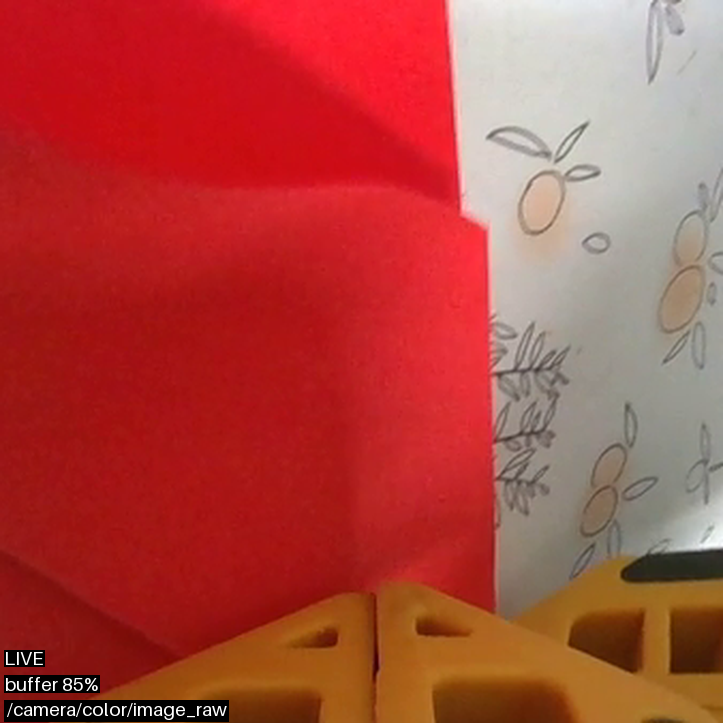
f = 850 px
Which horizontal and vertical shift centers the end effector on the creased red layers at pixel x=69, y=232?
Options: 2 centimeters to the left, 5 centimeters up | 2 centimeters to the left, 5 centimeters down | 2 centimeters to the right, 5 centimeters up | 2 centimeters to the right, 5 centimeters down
2 centimeters to the left, 5 centimeters up
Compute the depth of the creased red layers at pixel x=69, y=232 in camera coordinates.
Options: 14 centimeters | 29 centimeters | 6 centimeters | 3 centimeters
6 centimeters
